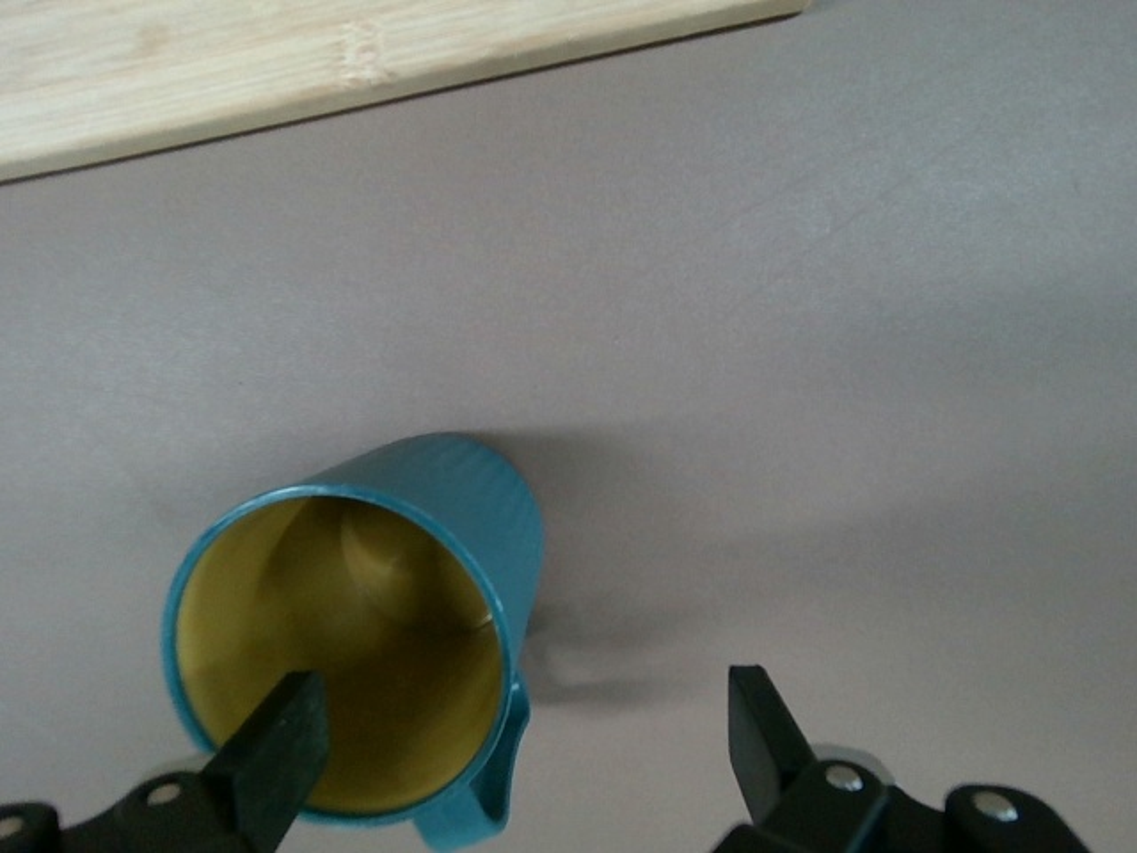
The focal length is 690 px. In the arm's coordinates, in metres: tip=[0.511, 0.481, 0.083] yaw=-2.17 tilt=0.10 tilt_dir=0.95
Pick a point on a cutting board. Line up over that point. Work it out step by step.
Cutting board: pixel (103, 79)
Spot straight below the gripper: (527, 679)
Error right in the image ≈ -0.138 m
Error up in the image ≈ 0.165 m
Image right, in the arm's axes = (cos(yaw), sin(yaw)) = (cos(-2.17), sin(-2.17)) = (-0.564, -0.826)
Image up, in the arm's axes = (-sin(yaw), cos(yaw)) = (0.826, -0.564)
Move = error right × image right + error up × image up = -0.138 × (-0.564, -0.826) + 0.165 × (0.826, -0.564) = (0.214, 0.021) m
Goal = tip + move = (0.511, 0.481) + (0.214, 0.021) = (0.725, 0.502) m
Distance to move = √(0.214² + 0.021²) = 0.215 m
Already lined up (within 0.02 m)? 0.215 ≥ 0.02, so no
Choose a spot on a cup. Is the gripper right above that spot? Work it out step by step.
Cup: pixel (381, 573)
Spot straight below the gripper: (527, 679)
Error right in the image ≈ -0.064 m
Error up in the image ≈ 0.001 m
Image right, in the arm's axes = (cos(yaw), sin(yaw)) = (cos(-2.17), sin(-2.17)) = (-0.564, -0.826)
Image up, in the arm's axes = (-sin(yaw), cos(yaw)) = (0.826, -0.564)
Move = error right × image right + error up × image up = -0.064 × (-0.564, -0.826) + 0.001 × (0.826, -0.564) = (0.037, 0.052) m
Goal = tip + move = (0.511, 0.481) + (0.037, 0.052) = (0.548, 0.533) m
Distance to move = √(0.037² + 0.052²) = 0.064 m
Lined up (within 0.02 m)? 0.064 ≥ 0.02, so no
